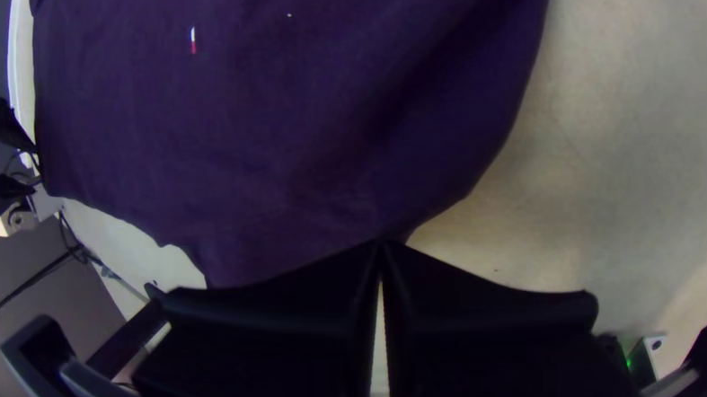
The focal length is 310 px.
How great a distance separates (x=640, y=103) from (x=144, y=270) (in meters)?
0.37

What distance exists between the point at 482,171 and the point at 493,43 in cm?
4.4

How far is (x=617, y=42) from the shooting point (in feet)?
0.21

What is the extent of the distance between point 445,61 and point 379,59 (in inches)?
0.80

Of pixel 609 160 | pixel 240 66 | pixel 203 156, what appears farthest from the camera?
pixel 203 156

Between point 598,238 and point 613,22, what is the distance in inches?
3.29

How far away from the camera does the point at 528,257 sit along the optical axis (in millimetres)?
110

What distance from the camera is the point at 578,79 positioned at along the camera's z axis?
7.5 centimetres

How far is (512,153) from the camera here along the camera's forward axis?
0.312ft

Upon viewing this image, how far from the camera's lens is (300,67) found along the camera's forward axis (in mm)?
102

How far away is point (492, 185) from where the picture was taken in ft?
0.34

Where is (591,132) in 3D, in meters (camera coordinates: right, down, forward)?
(0.081, -0.021, 0.081)

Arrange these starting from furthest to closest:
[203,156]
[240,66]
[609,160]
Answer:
[203,156] → [240,66] → [609,160]

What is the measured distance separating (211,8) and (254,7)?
0.03m

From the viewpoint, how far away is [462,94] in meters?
0.09

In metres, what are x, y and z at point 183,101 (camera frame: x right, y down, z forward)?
(-0.085, -0.045, 0.130)

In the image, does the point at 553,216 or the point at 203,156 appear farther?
the point at 203,156

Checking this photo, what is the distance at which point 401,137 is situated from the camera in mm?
100

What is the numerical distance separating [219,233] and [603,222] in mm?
179

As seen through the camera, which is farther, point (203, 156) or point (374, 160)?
point (203, 156)

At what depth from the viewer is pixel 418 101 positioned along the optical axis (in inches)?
3.66

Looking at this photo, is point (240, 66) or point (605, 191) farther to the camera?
point (240, 66)

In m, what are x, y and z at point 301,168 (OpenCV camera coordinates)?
(-0.020, -0.011, 0.119)
